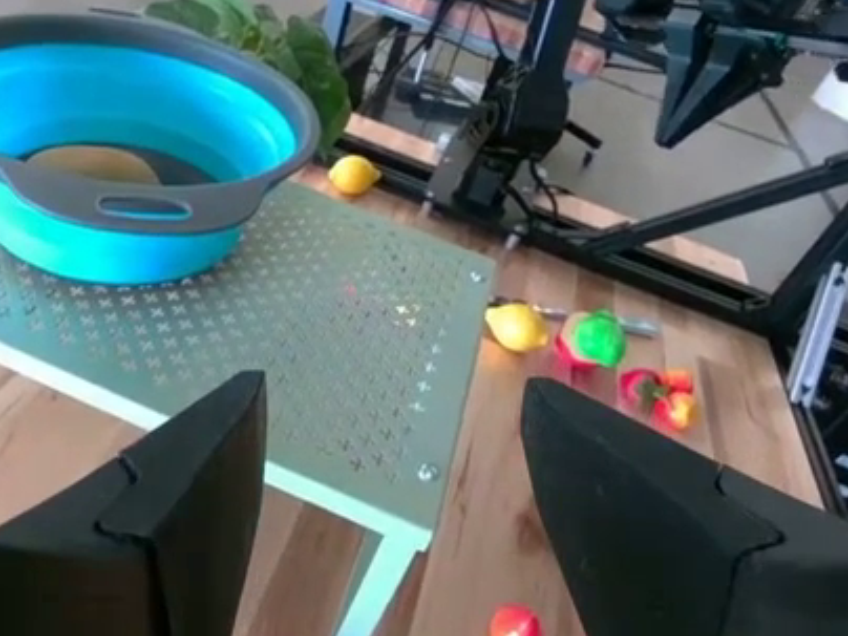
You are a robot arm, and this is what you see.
The blue bowl at [22, 85] sits 38.4 cm from the camera.
To line the gripper up with the blue bowl at [22, 85] in its own frame, it must move 3.8 cm up.
The off-center distance of the blue bowl at [22, 85] from the gripper centerline is 18.7 cm to the left.
